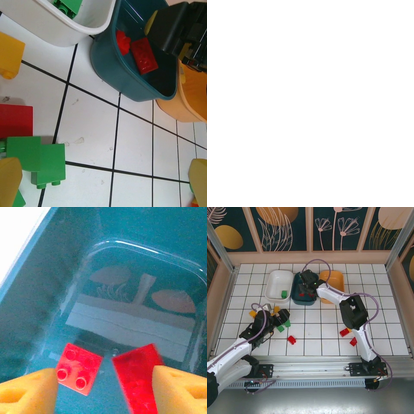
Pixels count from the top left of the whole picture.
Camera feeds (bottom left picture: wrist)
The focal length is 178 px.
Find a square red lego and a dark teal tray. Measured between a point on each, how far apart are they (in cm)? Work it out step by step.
Square red lego: pixel (78, 369), depth ≈ 14.0 cm
Dark teal tray: pixel (15, 323), depth ≈ 13.0 cm
Gap across the image ≈ 5.9 cm
Depth gap = 14.0 − 13.0 = 1.0 cm
Straight-line distance = √(gap across the image² + depth gap²) = √(5.9² + 1.0²) = 6.0 cm
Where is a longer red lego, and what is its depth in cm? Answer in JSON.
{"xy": [138, 379], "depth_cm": 12.7}
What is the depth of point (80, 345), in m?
0.16
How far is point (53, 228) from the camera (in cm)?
13.1
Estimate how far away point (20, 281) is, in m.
0.12
